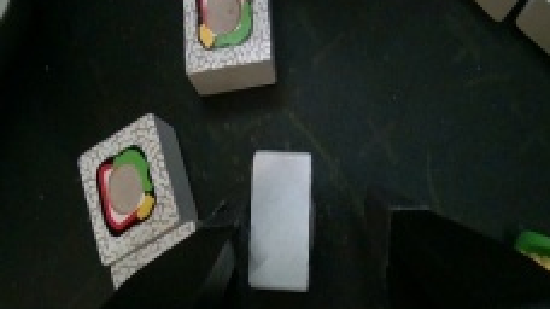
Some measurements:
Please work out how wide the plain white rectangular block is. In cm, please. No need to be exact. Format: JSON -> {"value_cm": 2}
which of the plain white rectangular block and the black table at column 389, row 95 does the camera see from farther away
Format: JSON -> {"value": "black table"}
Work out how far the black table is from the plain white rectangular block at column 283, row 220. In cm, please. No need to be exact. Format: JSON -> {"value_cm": 7}
